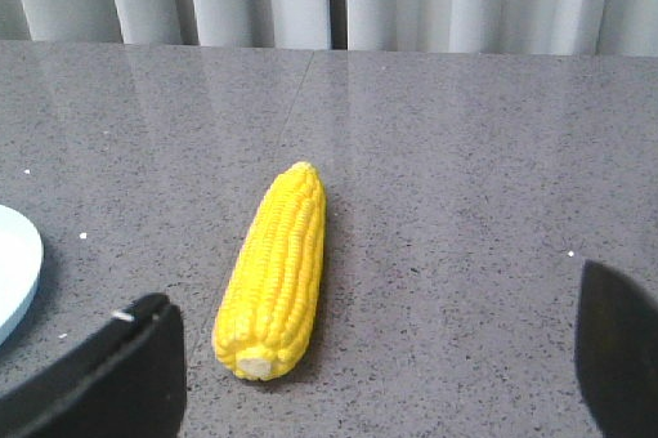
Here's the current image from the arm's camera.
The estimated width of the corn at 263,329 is five centimetres.
